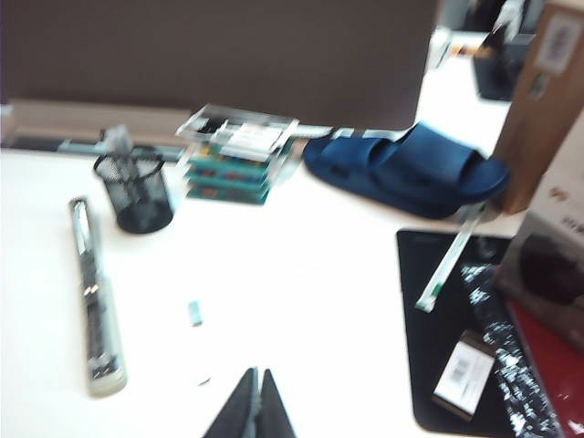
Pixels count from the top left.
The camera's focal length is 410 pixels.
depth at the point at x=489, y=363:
0.424 meters
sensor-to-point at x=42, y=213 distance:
0.633 meters
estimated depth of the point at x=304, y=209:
0.642 meters
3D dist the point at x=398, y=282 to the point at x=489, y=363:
0.141 meters
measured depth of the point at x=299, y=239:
0.591 meters
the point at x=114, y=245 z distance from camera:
0.581 meters
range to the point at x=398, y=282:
0.529 meters
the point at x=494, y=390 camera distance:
0.417 meters
